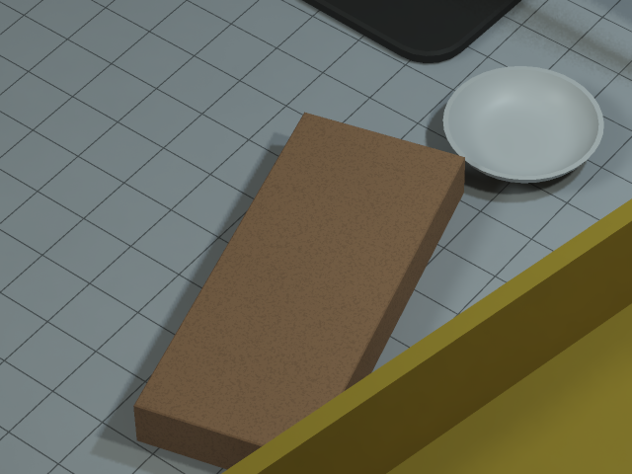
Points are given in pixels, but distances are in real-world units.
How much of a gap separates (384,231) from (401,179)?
0.041 meters

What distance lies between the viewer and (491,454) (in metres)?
1.456

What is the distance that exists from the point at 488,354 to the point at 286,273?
12.8 centimetres

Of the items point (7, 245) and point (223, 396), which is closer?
point (223, 396)

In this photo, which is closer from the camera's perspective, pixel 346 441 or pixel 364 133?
pixel 346 441

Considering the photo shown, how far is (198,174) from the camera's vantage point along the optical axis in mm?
1601

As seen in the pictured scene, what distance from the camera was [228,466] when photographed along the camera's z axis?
145.2 centimetres

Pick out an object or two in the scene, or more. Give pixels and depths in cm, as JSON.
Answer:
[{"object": "box", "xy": [301, 290], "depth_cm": 149.8}]

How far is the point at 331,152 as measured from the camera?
156.9 cm

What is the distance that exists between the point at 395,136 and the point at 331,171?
75 mm

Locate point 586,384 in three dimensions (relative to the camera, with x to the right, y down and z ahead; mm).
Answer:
(145, 79, 1487)

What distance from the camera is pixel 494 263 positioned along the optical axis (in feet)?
5.090

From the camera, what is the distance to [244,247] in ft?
4.988

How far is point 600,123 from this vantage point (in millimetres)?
1597

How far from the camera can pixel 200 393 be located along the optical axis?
145.0 centimetres

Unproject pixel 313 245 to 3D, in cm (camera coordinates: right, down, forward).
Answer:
(-0.1, 0.5, 152.1)

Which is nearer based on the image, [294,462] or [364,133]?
[294,462]

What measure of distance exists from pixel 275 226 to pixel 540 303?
165 mm
